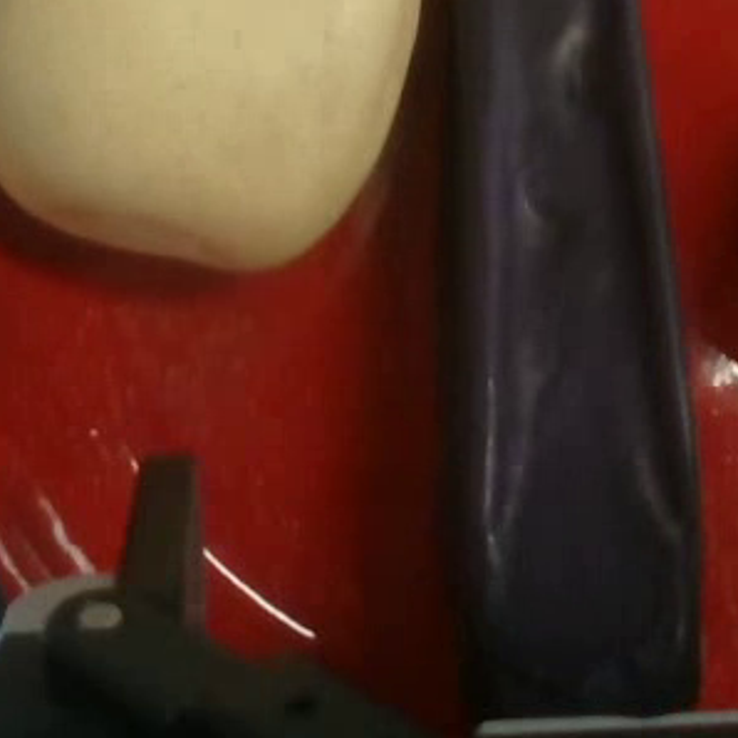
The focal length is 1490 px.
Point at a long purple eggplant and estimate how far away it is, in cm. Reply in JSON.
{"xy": [573, 439], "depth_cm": 22.3}
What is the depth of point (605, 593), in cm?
21.8
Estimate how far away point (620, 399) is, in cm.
22.4
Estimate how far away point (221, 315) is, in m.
0.257
